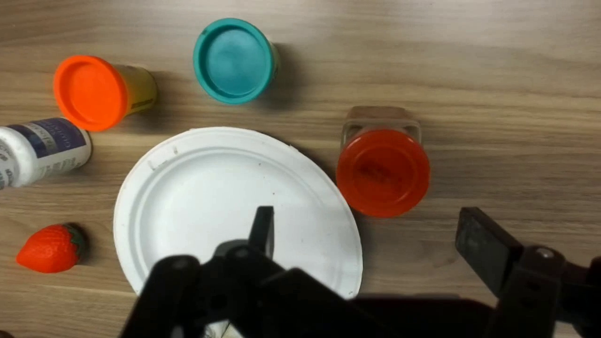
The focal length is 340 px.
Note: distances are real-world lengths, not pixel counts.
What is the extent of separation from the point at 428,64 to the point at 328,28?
0.075 metres

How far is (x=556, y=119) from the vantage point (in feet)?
0.784

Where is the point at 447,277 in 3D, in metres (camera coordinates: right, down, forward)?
(0.120, 0.089, 0.287)

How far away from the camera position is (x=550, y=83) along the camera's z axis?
0.233 m

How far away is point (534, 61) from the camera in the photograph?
0.230m

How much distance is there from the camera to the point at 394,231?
0.929 ft

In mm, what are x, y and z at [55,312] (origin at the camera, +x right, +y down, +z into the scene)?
(-268, 154, 375)

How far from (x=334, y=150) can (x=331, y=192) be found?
0.035 m

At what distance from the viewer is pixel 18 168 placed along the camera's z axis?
0.243 metres

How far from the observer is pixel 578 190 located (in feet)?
0.820

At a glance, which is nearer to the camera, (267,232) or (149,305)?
(149,305)

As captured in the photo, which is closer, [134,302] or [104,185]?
[104,185]

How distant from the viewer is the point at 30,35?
28.8 cm

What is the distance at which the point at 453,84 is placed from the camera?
0.243 m

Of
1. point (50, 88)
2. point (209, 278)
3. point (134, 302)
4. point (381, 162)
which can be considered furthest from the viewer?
point (134, 302)

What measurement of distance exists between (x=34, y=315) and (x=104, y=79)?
0.314 m

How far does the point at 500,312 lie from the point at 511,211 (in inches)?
8.46

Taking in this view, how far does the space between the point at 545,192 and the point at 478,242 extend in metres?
0.157

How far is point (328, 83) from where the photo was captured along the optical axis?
0.257 meters

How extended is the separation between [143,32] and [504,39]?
0.862 feet

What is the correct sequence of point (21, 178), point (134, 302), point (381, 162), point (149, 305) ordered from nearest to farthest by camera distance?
1. point (149, 305)
2. point (381, 162)
3. point (21, 178)
4. point (134, 302)

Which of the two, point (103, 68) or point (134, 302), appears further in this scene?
point (134, 302)

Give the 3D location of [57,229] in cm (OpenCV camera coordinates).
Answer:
(-22.1, 5.3, 31.2)
